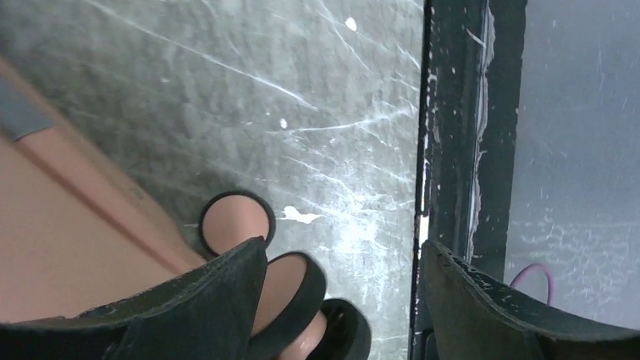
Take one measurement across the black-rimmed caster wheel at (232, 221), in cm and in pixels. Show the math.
Physical size: about 6.3 cm
Endpoints: (198, 228), (273, 213)
Apparent size = sqrt((273 - 198)^2 + (228 - 213)^2) = 76 px
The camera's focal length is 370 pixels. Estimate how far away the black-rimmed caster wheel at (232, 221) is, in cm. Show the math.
Depth = focal length * physical size / apparent size = 370 * 6.3 / 76 = 30.7 cm
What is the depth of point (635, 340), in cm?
3.9
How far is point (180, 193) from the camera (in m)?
0.297
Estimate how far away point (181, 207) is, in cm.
29.9
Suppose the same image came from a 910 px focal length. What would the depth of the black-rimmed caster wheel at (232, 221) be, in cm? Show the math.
Depth = focal length * physical size / apparent size = 910 * 6.3 / 76 = 75.4 cm
